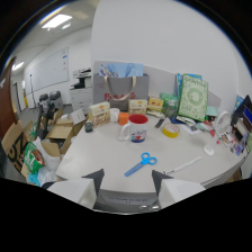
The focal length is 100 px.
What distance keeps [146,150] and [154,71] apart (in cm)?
52.0

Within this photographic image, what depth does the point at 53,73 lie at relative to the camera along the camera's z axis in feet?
7.36

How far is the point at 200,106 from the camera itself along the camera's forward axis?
1.618 feet

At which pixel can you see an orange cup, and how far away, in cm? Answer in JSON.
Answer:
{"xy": [124, 118], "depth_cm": 49.2}

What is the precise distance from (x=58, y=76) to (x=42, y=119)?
75.73 inches

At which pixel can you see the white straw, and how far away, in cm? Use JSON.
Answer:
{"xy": [184, 166], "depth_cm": 28.7}

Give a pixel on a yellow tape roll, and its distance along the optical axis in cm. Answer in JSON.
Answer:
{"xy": [171, 130], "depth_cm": 43.2}

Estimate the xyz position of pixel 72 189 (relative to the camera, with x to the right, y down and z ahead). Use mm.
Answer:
(-52, 61, 69)

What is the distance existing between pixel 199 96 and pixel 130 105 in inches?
18.35

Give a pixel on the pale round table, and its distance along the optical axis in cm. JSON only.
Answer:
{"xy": [90, 152], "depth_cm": 35.2}

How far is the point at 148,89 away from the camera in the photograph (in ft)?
1.79

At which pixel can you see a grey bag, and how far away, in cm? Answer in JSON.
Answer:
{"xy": [121, 90], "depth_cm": 50.9}

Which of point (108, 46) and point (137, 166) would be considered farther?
point (108, 46)

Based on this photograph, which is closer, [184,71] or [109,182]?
[109,182]

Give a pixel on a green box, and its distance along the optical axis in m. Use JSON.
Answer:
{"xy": [193, 97], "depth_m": 0.505}

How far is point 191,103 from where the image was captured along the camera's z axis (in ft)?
1.69

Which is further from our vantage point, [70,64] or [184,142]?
[70,64]

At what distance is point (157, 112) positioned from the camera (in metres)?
0.61

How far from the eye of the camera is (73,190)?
68 mm

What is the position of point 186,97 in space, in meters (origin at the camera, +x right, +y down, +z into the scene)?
(0.384, -0.188, 0.523)

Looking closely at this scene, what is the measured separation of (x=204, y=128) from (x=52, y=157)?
1245 mm

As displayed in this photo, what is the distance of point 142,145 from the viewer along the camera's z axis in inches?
15.34

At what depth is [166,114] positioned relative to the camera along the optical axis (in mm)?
583
